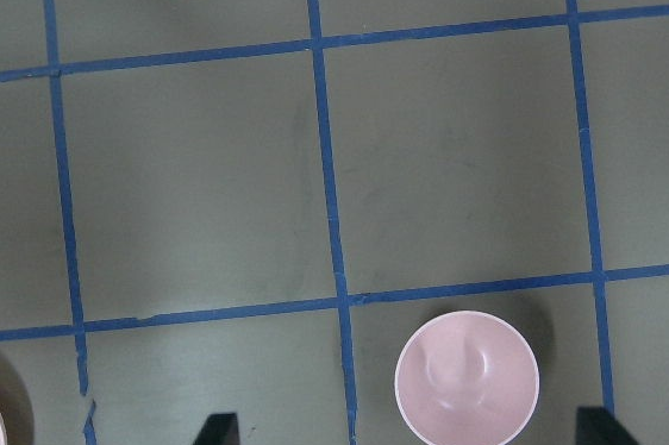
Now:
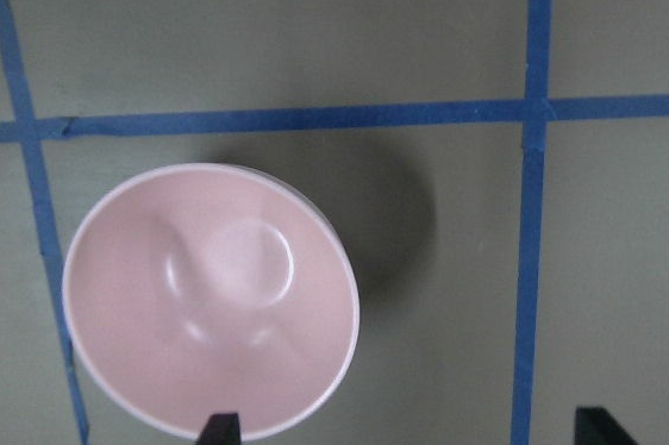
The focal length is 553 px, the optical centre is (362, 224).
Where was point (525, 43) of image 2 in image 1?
[589, 246]
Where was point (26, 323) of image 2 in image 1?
[329, 410]
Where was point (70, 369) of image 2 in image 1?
[353, 437]
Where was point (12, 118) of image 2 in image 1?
[335, 295]
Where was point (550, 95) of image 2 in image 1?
[604, 269]
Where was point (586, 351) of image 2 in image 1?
[642, 403]
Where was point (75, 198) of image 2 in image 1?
[364, 335]
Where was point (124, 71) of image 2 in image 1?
[395, 269]
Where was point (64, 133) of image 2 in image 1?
[363, 302]
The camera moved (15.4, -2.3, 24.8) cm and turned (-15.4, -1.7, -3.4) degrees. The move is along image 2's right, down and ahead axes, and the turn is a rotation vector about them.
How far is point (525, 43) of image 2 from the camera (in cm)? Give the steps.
Same point in image 1: (589, 246)
Lens distortion: small
Without the rotation = (589, 246) rotated by (15.4, 1.7, 3.4) degrees = (617, 109)
Parallax in x = 617 - 525 = 92 px
Pixels from centre = 617 - 362 = 255 px
Depth = (focal length * move right - pixels from centre * move ahead) / parallax = (553 * 15.4 - 255 * 24.8) / 92 = (8516.2 - 6324) / 92 = 2192.2 / 92 = 23.8 cm
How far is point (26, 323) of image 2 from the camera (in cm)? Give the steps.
Same point in image 1: (329, 410)
Lens distortion: small
Without the rotation = (329, 410) rotated by (15.4, 1.7, 3.4) degrees = (341, 253)
Parallax in x = 341 - 26 = 315 px
Pixels from centre = 341 - 362 = -21 px
Depth = (focal length * move right - pixels from centre * move ahead) / parallax = (553 * 15.4 - (-21) * 24.8) / 315 = (8516.2 - (-520.8)) / 315 = 9037 / 315 = 28.7 cm
